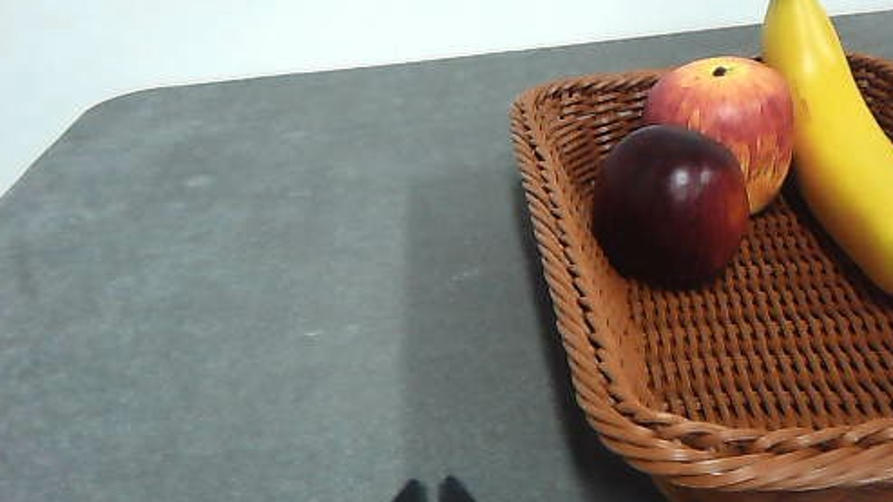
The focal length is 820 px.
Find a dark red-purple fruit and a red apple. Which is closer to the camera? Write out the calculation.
Dark red-purple fruit: at (671, 209), depth: about 32.6 cm
Red apple: at (723, 96), depth: about 36.0 cm
Compare the depths: 32.6 < 36.0
Closer: dark red-purple fruit
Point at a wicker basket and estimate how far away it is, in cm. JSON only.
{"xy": [792, 403], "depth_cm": 28.9}
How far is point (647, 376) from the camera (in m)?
0.307
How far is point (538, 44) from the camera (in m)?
0.705
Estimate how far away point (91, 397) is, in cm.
34.8
